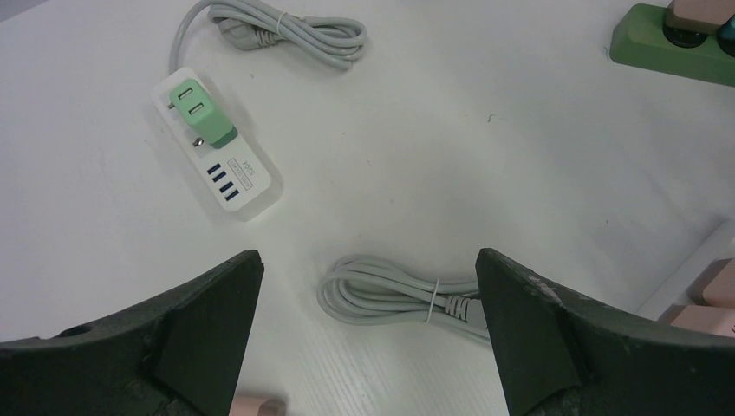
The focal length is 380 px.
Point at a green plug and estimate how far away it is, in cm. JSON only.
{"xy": [203, 114], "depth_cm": 29.5}
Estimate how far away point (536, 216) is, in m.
0.325
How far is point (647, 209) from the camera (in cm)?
32.0
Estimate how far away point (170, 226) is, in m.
0.344
